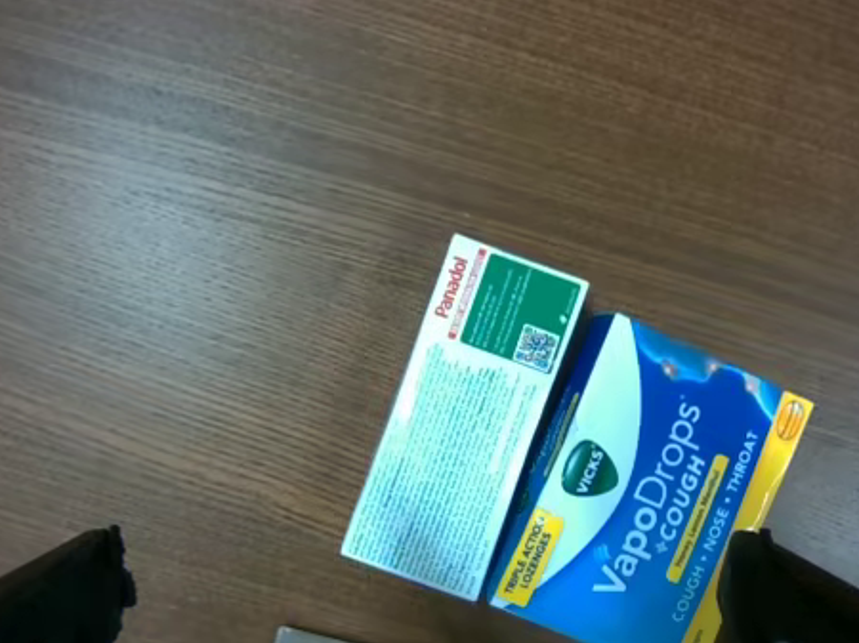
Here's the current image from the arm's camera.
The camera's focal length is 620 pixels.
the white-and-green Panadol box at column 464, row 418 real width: 50 mm
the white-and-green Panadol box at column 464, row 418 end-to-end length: 118 mm
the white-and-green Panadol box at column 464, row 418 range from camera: 216 mm
